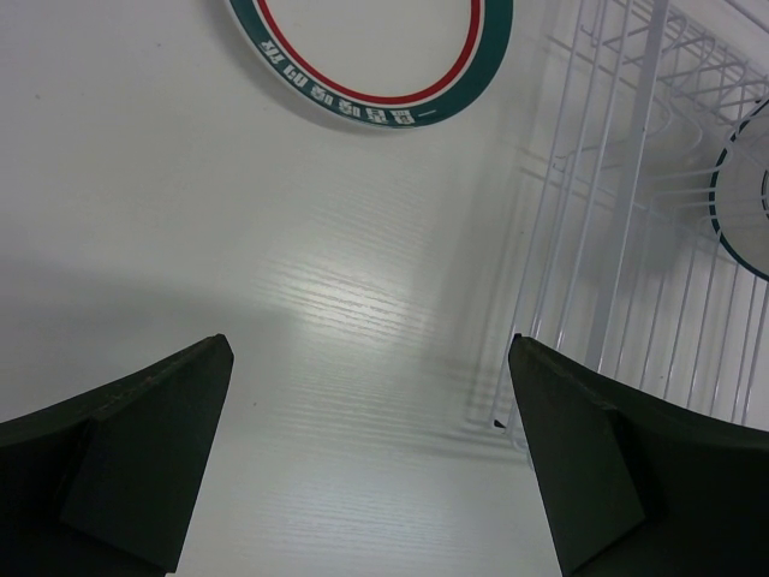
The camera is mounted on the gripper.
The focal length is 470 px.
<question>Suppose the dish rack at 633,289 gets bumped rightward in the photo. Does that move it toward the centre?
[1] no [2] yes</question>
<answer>[1] no</answer>
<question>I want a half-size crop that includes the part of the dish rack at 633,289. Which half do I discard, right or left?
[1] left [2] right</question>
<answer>[1] left</answer>
